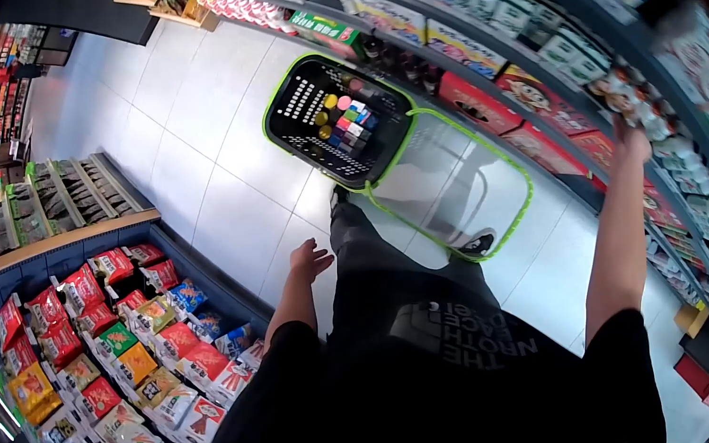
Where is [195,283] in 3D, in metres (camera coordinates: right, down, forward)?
(-0.935, 0.346, 1.491)

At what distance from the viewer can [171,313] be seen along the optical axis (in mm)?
1260

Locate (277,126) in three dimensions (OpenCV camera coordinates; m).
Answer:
(-0.304, -0.365, 1.065)

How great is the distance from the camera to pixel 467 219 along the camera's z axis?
1.26 metres

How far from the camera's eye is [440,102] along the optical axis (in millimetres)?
1094

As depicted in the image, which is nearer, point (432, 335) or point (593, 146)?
point (432, 335)

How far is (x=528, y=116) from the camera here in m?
0.74

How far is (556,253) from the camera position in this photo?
3.941ft

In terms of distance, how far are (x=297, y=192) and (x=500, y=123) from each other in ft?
3.87

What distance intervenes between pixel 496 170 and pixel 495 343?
109.3 centimetres

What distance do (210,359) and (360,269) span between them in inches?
41.27

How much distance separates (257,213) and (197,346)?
84.1cm

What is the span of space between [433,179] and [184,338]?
1.46 m

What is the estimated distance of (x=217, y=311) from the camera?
1.54 metres

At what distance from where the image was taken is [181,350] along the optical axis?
1152 millimetres

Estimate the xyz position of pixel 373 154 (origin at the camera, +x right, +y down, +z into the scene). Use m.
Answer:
(0.079, -0.296, 1.256)

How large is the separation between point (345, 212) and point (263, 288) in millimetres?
758

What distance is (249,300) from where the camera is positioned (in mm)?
1589

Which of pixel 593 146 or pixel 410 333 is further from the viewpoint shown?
pixel 593 146

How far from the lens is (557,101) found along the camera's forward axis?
1.747ft
